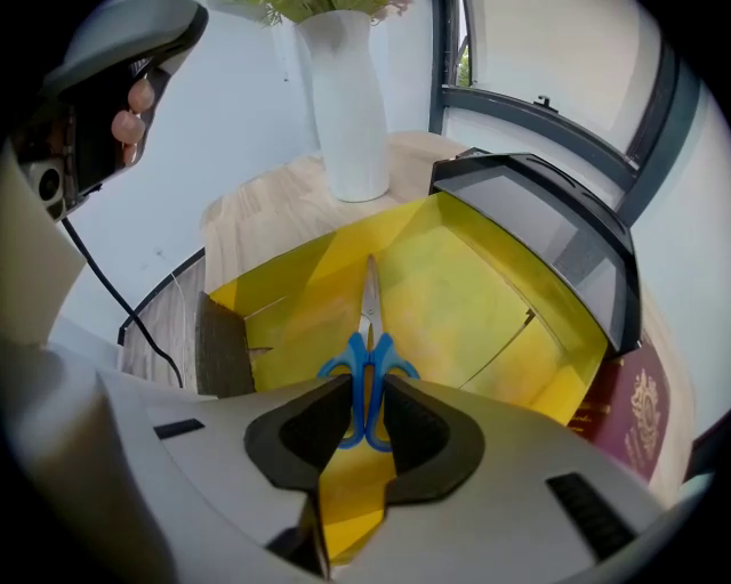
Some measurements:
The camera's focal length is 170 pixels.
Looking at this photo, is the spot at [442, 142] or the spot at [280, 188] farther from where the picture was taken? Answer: The spot at [442, 142]
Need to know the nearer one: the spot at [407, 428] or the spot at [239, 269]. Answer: The spot at [407, 428]
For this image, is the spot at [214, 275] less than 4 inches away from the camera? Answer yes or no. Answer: No
